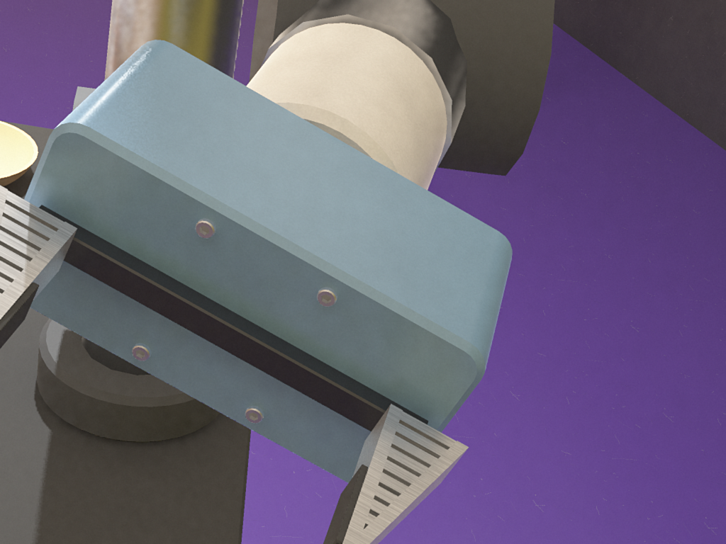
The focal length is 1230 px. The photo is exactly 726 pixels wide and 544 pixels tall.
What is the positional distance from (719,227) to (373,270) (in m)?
2.769

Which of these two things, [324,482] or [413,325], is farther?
[324,482]

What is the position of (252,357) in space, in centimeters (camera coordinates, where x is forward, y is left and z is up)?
(30.9, 2.8, -2.2)

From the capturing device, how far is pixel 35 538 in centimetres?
66.6

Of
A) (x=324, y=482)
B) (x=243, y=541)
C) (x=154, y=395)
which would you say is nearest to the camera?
(x=154, y=395)

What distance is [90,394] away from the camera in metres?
0.728

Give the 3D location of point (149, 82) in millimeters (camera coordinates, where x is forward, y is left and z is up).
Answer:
(321, 56, 50)

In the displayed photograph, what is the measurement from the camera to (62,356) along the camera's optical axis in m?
0.748

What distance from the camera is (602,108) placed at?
11.335ft

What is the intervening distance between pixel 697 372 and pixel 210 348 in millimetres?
2167

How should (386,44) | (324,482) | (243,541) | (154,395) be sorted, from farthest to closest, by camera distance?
(324,482) > (243,541) > (154,395) > (386,44)

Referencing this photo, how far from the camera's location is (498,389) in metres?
2.193

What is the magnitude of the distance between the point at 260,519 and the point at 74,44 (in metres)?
1.740

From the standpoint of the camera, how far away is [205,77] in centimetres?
33.7

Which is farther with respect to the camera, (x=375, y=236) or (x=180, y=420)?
(x=180, y=420)

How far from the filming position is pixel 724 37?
10.951 feet

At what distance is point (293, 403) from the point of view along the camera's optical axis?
0.322 m

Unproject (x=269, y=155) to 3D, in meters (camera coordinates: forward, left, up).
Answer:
(0.322, 0.025, 0.031)

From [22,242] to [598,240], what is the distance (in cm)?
254.7

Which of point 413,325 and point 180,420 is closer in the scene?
point 413,325

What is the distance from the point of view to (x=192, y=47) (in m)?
0.659

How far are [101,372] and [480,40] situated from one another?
389mm

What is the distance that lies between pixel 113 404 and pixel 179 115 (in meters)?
0.438
